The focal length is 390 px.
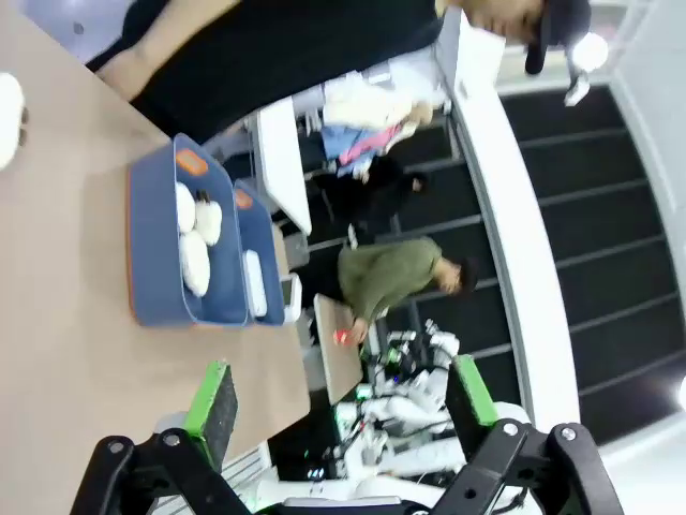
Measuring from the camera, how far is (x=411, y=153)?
425.1 cm

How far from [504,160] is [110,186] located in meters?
4.172

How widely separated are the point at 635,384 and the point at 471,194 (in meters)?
2.912

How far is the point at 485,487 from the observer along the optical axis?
7.5cm

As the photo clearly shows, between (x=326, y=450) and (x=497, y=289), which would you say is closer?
(x=326, y=450)

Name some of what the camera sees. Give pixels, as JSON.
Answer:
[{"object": "plush toy", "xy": [9, 118]}]

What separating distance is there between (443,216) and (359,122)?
2.255 m

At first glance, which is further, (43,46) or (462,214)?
(462,214)

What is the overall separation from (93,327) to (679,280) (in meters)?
5.124

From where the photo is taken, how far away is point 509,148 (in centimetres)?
393.1

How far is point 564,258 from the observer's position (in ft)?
12.134

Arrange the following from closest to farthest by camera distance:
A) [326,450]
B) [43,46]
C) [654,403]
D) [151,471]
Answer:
[151,471] < [43,46] < [326,450] < [654,403]

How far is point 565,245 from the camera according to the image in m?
3.713

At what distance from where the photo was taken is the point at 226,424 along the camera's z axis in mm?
129

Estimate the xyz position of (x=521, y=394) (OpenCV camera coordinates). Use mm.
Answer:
(1933, 1413, 3736)

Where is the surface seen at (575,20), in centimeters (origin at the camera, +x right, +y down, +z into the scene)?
(44.0, -45.8, 53.7)

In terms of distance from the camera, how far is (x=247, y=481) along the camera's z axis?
0.902m

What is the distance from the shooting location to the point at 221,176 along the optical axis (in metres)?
0.672
